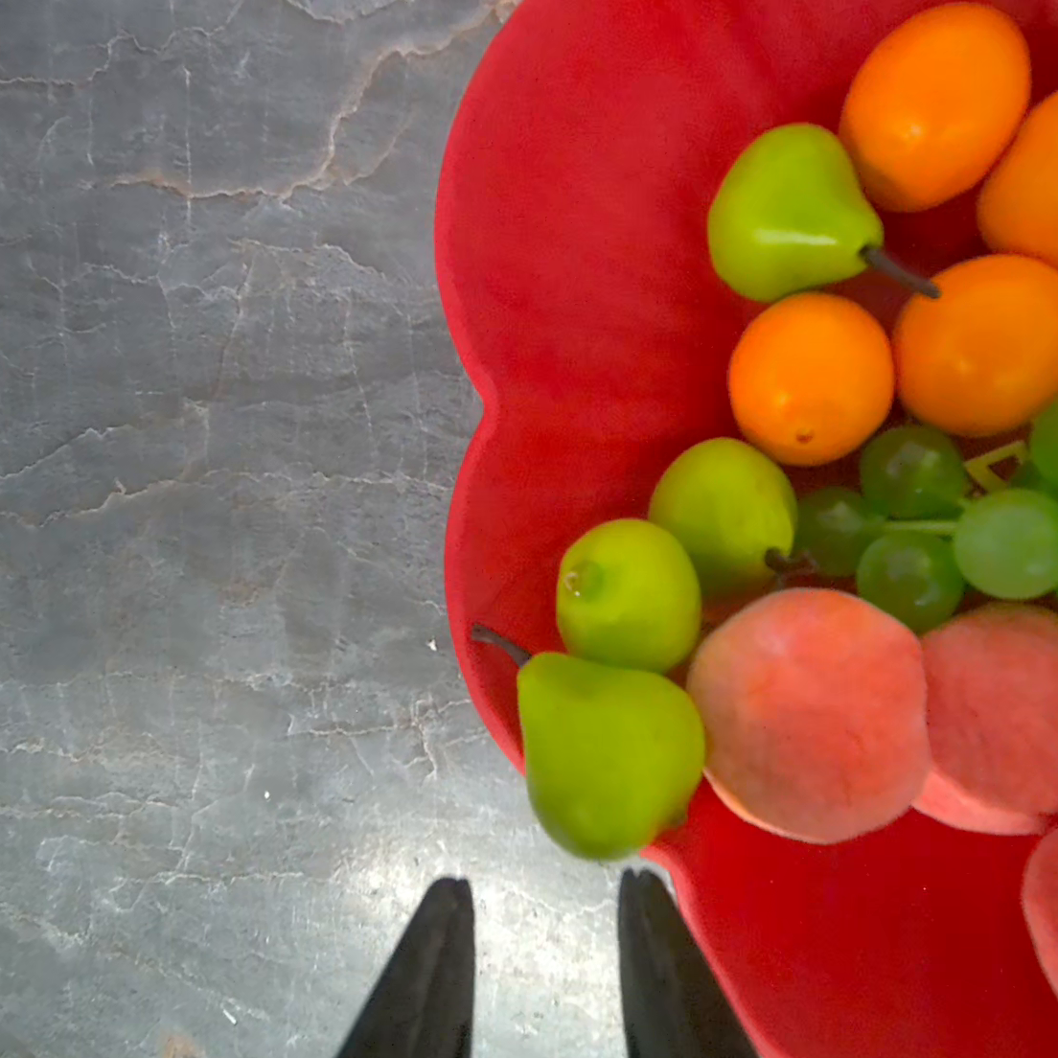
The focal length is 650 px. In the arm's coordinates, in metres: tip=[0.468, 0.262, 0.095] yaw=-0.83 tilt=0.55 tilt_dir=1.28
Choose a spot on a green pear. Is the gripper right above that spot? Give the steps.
Green pear: pixel (795, 224)
Spot straight below the gripper: (555, 870)
Offset right in the image ≈ 0.040 m
Offset up in the image ≈ 0.107 m
Image right, in the arm's axes = (cos(yaw), sin(yaw)) = (cos(-0.83), sin(-0.83)) = (0.675, -0.738)
Image up, in the arm's axes = (-sin(yaw), cos(yaw)) = (0.738, 0.675)
Move = offset right × image right + offset up × image up = 0.040 × (0.675, -0.738) + 0.107 × (0.738, 0.675) = (0.106, 0.043) m
Goal = tip + move = (0.468, 0.262) + (0.106, 0.043) = (0.574, 0.305) m
Length of the move = √(0.106² + 0.043²) = 0.114 m
Lined up (within 0.02 m)? 0.114 ≥ 0.02, so no
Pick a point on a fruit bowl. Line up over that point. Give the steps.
Fruit bowl: pixel (865, 943)
Spot straight below the gripper: (555, 870)
Offset right in the image ≈ 0.051 m
Offset up in the image ≈ -0.021 m
Image right, in the arm's axes = (cos(yaw), sin(yaw)) = (cos(-0.83), sin(-0.83)) = (0.675, -0.738)
Image up, in the arm's axes = (-sin(yaw), cos(yaw)) = (0.738, 0.675)
Move = offset right × image right + offset up × image up = 0.051 × (0.675, -0.738) + (-0.021) × (0.738, 0.675) = (0.019, -0.052) m
Goal = tip + move = (0.468, 0.262) + (0.019, -0.052) = (0.487, 0.210) m
Length of the move = √(0.019² + (-0.052)²) = 0.055 m
Lined up to begin with (within 0.02 m)? 0.055 ≥ 0.02, so no
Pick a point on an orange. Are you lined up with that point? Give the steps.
Orange: pixel (936, 101)
Spot straight below the gripper: (555, 870)
Offset right in the image ≈ 0.064 m
Offset up in the image ≈ 0.127 m
Image right, in the arm's axes = (cos(yaw), sin(yaw)) = (cos(-0.83), sin(-0.83)) = (0.675, -0.738)
Image up, in the arm's axes = (-sin(yaw), cos(yaw)) = (0.738, 0.675)
Move = offset right × image right + offset up × image up = 0.064 × (0.675, -0.738) + 0.127 × (0.738, 0.675) = (0.137, 0.038) m
Goal = tip + move = (0.468, 0.262) + (0.137, 0.038) = (0.605, 0.300) m
Length of the move = √(0.137² + 0.038²) = 0.142 m
Lined up (within 0.02 m)? 0.142 ≥ 0.02, so no
